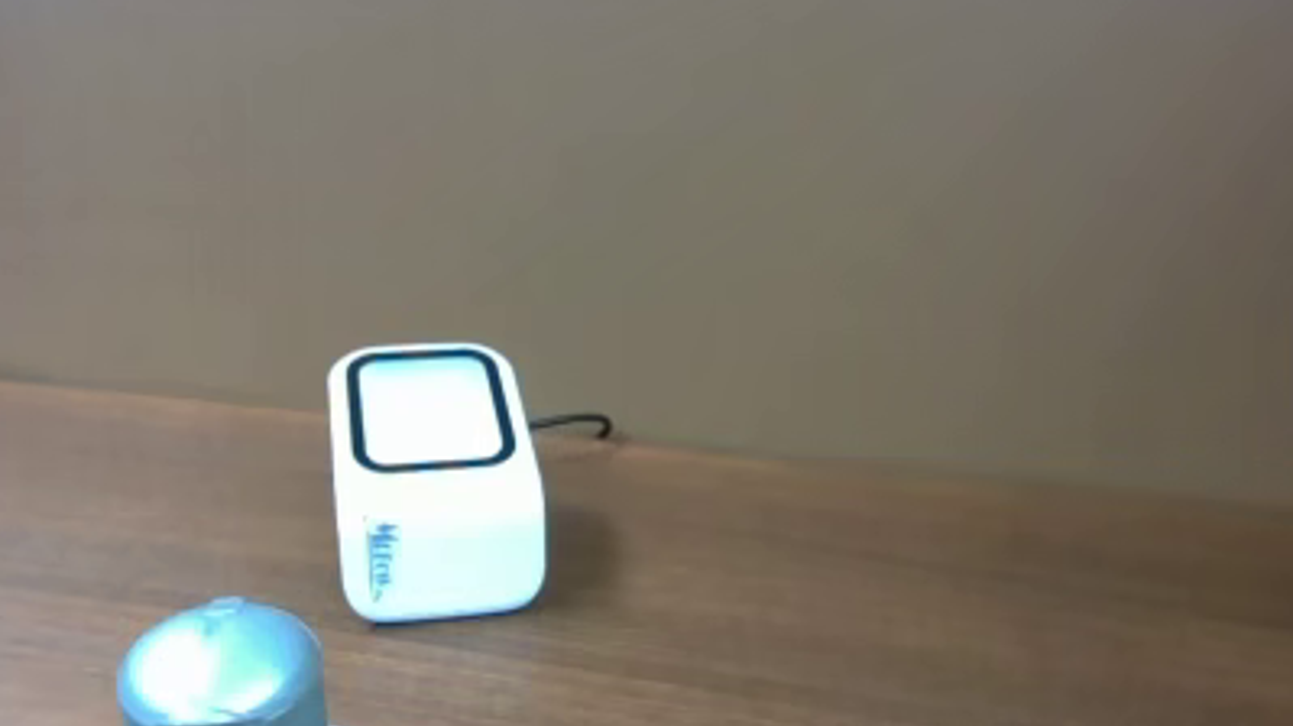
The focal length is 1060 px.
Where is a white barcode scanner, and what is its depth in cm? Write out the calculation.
Location: (435, 471)
Endpoints: (334, 488), (535, 473)
Apparent size = √((535 − 334)² + (488 − 473)²) = 202 px
Physical size ≈ 8.8 cm
Depth = focal length × physical size ÷ apparent size = 1060 × 8.8 ÷ 202 = 46.2 cm
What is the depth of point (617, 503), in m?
0.580
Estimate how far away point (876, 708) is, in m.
0.420
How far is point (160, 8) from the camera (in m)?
0.603
